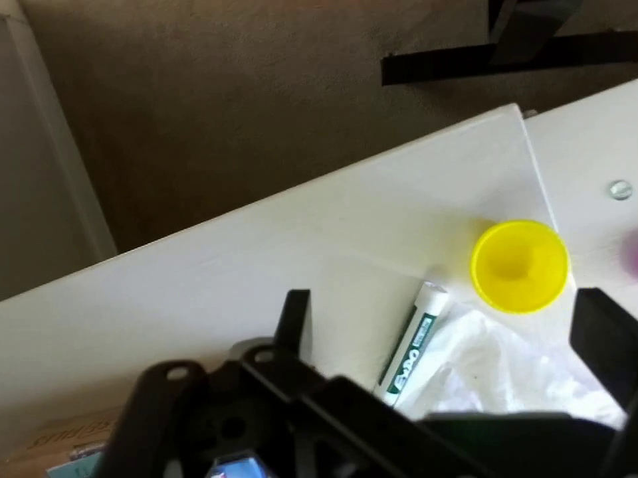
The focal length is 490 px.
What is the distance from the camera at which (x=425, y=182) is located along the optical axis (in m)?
0.326

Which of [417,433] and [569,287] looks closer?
[417,433]

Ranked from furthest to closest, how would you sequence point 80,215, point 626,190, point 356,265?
point 80,215 → point 626,190 → point 356,265

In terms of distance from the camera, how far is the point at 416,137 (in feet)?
4.307

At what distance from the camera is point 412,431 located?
0.082 meters

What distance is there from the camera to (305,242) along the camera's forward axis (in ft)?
1.155

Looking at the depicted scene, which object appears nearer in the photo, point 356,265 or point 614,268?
point 356,265

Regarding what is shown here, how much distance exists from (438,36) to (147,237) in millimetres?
1025

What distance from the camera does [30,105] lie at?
1.366 metres

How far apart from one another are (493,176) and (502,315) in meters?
0.096

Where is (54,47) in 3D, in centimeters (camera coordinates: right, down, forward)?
(-77.6, -56.7, 150.3)

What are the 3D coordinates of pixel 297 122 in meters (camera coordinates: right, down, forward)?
(-0.059, -0.328, 1.378)

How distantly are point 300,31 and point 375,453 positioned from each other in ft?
4.562

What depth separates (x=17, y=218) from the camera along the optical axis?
1.197 metres

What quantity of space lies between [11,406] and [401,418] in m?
0.457

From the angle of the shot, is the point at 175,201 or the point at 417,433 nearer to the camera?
the point at 417,433

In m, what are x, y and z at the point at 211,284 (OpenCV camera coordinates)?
(-0.080, 0.034, 0.374)

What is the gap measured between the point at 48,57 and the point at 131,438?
67.57 inches

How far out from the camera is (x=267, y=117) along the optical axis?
1.394 metres

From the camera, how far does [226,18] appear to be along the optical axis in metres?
1.369

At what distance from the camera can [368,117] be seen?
1.333 metres

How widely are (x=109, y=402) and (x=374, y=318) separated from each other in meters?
0.233

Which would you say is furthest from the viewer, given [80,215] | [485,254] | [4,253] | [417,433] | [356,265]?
[80,215]
